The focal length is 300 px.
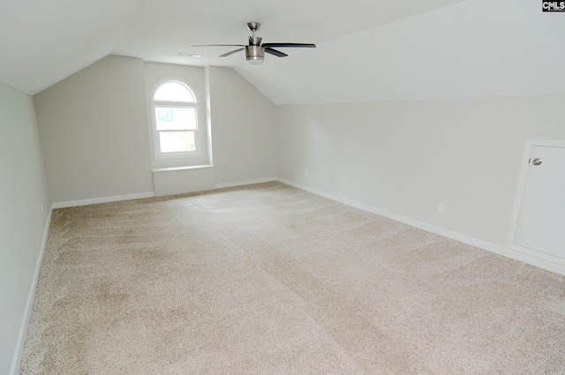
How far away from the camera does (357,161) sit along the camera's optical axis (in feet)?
16.0

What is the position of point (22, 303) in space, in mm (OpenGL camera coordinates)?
(-1850, -823, -2113)

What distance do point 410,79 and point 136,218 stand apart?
13.6 feet

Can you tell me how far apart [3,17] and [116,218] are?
3571 mm

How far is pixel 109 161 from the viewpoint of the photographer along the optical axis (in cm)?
499

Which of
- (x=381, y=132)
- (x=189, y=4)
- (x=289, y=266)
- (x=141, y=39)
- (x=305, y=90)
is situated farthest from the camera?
(x=305, y=90)

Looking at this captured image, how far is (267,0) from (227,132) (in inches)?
151

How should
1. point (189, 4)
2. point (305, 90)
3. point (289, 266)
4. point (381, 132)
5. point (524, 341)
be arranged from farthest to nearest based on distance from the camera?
1. point (305, 90)
2. point (381, 132)
3. point (289, 266)
4. point (189, 4)
5. point (524, 341)

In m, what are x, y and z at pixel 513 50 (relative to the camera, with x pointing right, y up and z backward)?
(1.95, 1.16, -2.51)

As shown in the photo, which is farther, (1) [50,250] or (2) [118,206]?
(2) [118,206]

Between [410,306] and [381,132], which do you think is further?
[381,132]

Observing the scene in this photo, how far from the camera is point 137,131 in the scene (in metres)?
5.12

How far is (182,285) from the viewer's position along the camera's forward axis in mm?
2684

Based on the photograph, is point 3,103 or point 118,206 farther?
point 118,206

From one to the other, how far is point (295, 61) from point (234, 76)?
1938mm

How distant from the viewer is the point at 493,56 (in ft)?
8.75

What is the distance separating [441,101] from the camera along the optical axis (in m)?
3.62

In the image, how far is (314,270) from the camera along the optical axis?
9.66 ft

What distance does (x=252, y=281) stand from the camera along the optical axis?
9.00 ft

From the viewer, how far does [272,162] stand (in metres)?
6.78

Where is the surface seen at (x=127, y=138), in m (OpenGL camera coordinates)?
(-2.64, 0.83, -5.07)

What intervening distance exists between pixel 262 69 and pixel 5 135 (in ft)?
12.5

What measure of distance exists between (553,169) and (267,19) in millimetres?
3154
